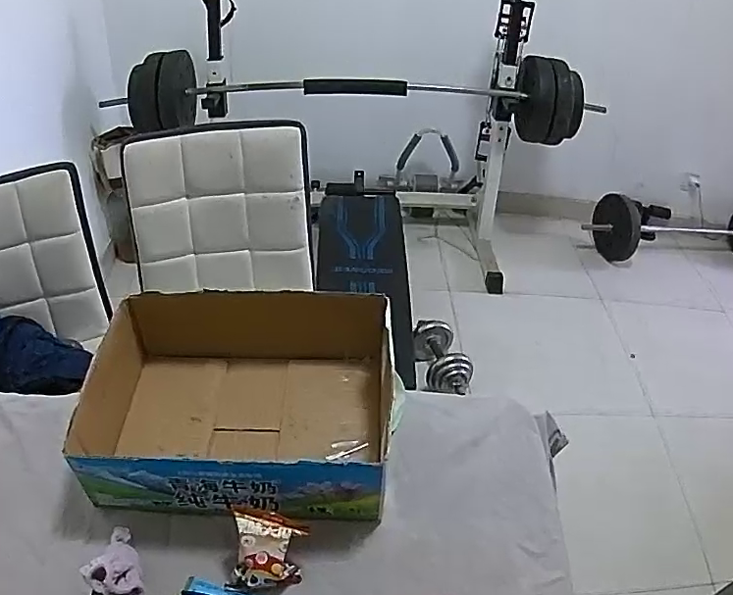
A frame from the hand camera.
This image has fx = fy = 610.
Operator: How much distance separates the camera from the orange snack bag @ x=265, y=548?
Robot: 0.51 m
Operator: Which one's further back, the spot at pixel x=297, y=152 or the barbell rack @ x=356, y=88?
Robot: The barbell rack @ x=356, y=88
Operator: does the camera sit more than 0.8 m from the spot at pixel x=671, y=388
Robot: Yes
